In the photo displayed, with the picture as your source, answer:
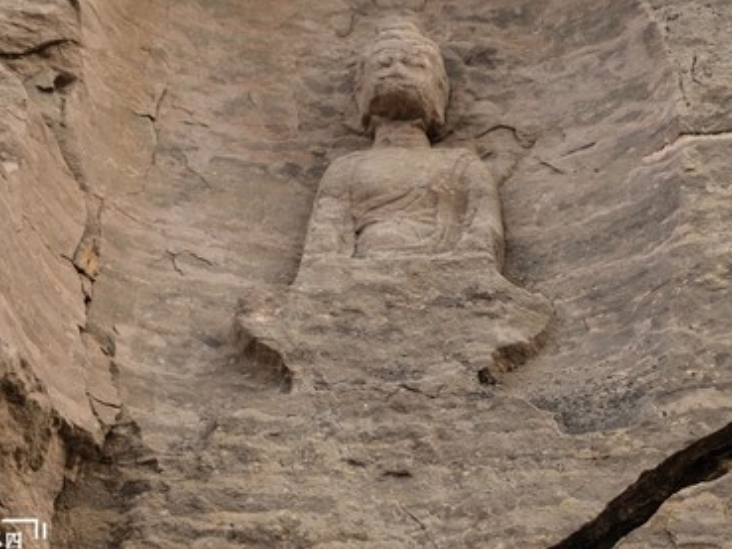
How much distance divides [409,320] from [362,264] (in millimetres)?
277

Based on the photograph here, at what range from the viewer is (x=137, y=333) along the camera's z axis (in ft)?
23.6

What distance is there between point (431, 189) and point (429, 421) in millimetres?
1044

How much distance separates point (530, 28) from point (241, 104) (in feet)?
3.45

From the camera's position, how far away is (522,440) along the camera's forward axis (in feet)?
21.9

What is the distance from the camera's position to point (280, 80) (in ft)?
27.0

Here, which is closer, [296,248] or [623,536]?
[623,536]

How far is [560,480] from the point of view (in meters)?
6.54

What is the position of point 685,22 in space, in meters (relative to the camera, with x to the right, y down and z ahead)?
(1.02, -0.81, 7.82)

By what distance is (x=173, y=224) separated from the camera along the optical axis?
7612 millimetres

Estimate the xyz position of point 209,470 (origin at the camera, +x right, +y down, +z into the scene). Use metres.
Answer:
(-0.43, 0.54, 6.73)

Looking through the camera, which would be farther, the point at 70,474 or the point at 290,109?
the point at 290,109

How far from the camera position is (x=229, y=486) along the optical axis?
6.68 meters

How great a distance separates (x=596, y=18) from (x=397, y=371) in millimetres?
1818

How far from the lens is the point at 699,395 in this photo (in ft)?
21.7

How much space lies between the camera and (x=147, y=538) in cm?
657

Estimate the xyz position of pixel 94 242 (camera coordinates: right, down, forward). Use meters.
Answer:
(-0.81, -0.09, 7.29)

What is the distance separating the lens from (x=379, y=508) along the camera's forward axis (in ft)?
21.6

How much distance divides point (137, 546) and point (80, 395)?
0.49m

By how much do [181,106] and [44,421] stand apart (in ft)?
5.99

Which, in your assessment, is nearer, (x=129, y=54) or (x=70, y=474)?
(x=70, y=474)
